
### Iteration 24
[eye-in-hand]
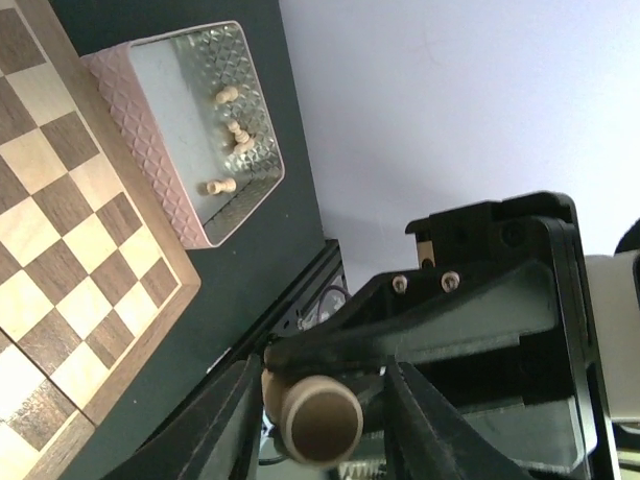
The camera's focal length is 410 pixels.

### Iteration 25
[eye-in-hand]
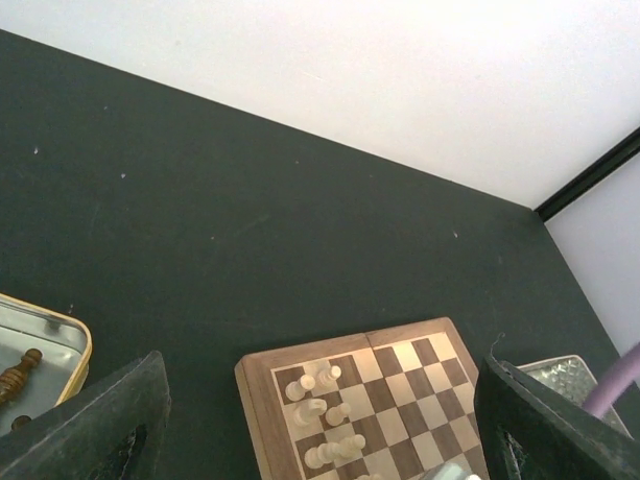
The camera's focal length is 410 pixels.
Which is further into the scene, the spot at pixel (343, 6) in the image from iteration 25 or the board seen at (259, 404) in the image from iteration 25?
the spot at pixel (343, 6) in the image from iteration 25
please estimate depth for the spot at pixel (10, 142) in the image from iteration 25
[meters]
0.418 meters
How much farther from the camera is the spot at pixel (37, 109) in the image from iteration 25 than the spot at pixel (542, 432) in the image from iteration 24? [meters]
0.351 meters
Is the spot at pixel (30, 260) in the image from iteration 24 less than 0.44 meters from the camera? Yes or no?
yes
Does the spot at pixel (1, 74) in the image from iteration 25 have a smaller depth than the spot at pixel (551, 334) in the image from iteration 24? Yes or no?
no
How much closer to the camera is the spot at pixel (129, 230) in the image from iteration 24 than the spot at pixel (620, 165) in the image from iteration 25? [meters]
0.519 meters
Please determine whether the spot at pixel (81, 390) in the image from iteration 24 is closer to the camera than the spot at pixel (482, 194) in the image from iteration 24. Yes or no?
yes
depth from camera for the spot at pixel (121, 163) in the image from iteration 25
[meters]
0.467 meters
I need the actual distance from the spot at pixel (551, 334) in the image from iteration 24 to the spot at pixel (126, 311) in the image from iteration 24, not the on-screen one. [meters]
0.277 meters
